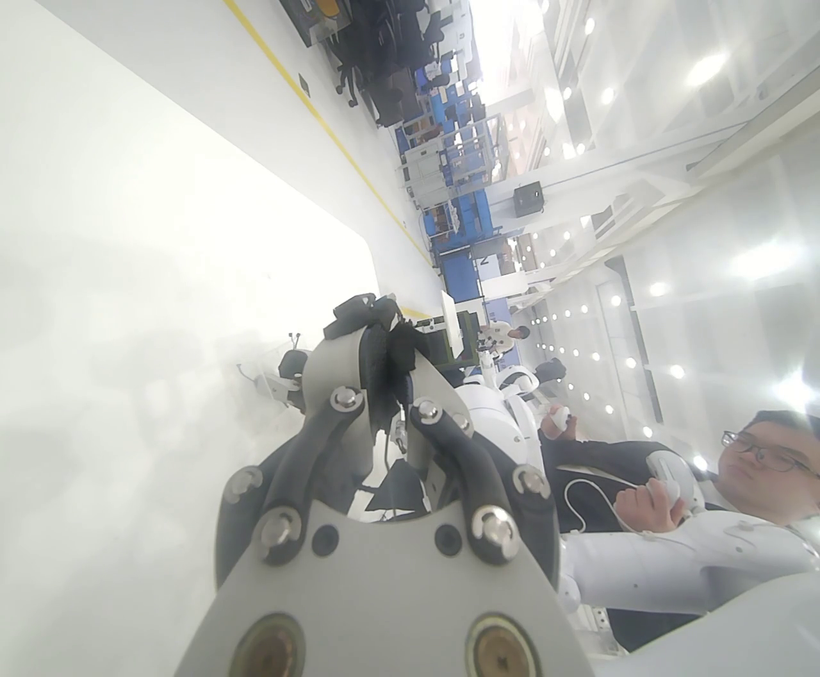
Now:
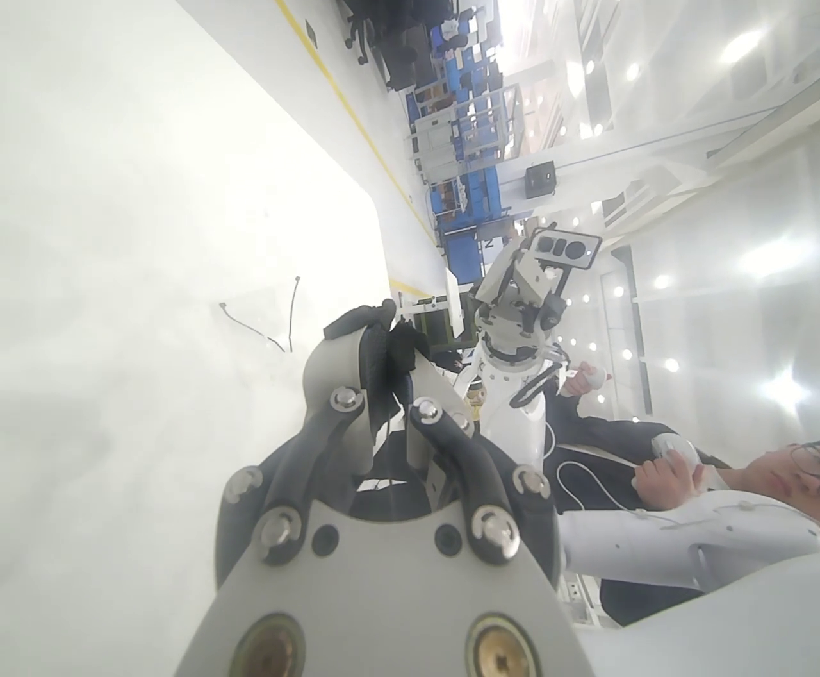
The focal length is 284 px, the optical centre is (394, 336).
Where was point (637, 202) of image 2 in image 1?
[625, 214]
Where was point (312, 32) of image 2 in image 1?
[304, 83]
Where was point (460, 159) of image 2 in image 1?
[449, 184]
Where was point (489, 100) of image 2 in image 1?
[474, 129]
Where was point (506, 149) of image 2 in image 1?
[493, 172]
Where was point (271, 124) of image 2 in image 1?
[270, 195]
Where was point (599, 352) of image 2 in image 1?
[602, 362]
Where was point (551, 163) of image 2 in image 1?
[537, 183]
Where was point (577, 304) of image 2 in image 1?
[576, 315]
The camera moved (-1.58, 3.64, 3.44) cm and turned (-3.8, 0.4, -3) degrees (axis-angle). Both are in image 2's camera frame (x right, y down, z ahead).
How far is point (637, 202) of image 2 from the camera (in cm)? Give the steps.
Match in image 1: (625, 214)
Lens distortion: small
With the camera's turn undone = (625, 214) rotated by (3.8, -0.4, 3) degrees = (635, 205)
Parallax in y = 205 - 202 = 3 px, too small to triangulate
Estimated depth ≈ 503.6 cm
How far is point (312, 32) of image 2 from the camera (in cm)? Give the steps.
Match in image 1: (304, 83)
Lens distortion: small
With the camera's turn undone = (304, 83) rotated by (3.8, -0.4, 3) degrees = (311, 42)
Parallax in y = 42 - 32 = 10 px
Pixels from centre = 42 - 336 = -294 px
Depth = (focal length × move down - pixels from centre × move ahead) / parallax = (284 × 3.64 - (-294) × 3.44) / 10 = (1033.76 - (-1011.36)) / 10 = 2045.12 / 10 = 204.5 cm
